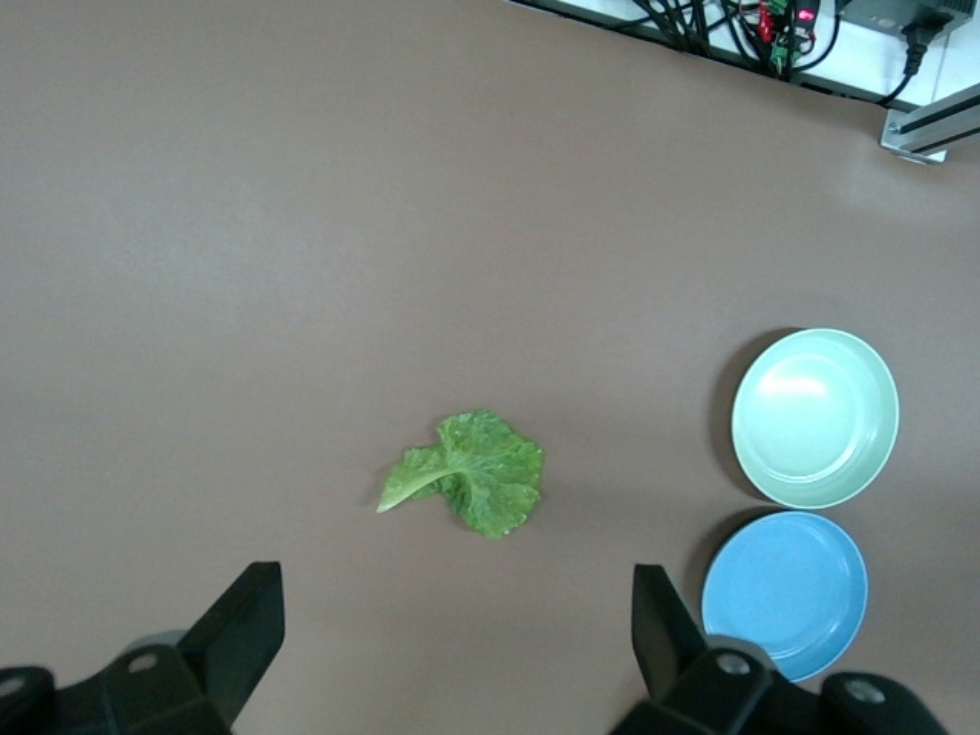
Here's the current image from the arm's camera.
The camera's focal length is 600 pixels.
From where this photo was taken, how far away is the lettuce located at (481, 466)? Report lengths in inches.
Answer: 23.8
